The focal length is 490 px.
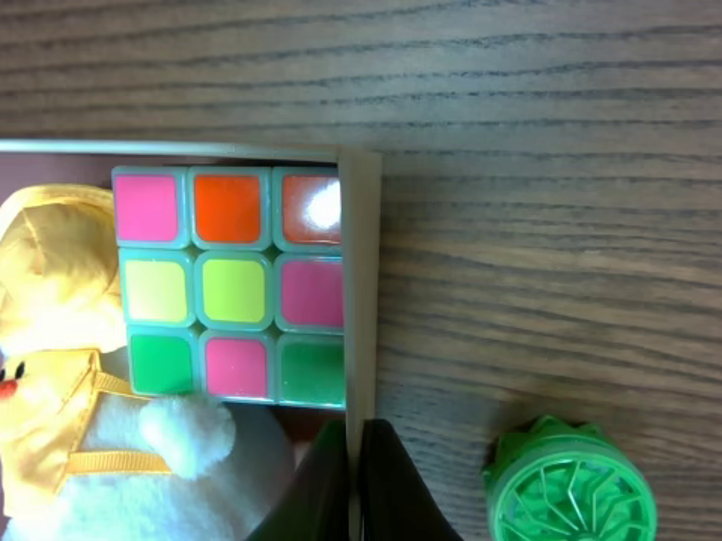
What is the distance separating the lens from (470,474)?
0.180m

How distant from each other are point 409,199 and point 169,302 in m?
0.086

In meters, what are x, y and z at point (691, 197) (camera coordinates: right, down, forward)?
(0.105, -0.023, 0.156)

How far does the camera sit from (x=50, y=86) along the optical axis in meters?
0.165

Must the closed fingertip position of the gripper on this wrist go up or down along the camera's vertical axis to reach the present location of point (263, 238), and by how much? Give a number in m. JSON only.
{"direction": "up", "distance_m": 0.042}

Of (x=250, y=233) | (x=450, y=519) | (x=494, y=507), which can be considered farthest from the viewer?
(x=450, y=519)

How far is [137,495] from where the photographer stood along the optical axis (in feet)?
0.388

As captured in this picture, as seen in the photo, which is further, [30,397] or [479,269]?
[479,269]

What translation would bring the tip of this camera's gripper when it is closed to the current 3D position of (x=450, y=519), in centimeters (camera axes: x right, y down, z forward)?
(3.6, 6.0, 9.0)

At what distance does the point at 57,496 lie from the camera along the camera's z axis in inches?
4.65

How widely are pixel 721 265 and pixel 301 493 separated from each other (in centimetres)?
15.9

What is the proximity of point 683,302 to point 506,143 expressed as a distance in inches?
3.12

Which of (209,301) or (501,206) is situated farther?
(501,206)

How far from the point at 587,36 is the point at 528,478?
138mm

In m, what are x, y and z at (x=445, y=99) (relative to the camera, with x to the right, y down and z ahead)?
(0.027, -0.055, 0.156)

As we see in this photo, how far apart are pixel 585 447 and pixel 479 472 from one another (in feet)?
0.138

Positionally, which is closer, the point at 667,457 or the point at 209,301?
the point at 209,301

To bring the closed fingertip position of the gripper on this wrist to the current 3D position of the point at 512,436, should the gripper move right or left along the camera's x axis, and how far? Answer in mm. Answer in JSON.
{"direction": "right", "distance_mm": 55}

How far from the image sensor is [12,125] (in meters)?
0.169

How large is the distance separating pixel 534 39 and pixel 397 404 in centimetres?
12.9

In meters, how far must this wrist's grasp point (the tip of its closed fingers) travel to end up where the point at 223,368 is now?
0.038

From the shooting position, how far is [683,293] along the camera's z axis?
0.162 meters

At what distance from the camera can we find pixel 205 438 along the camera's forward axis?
0.389 ft

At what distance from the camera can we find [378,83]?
15.7 cm

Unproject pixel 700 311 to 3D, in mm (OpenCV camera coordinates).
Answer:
(112, 14, 162)

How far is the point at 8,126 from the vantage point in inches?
6.66

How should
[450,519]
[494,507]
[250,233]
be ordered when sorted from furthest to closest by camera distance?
1. [450,519]
2. [494,507]
3. [250,233]
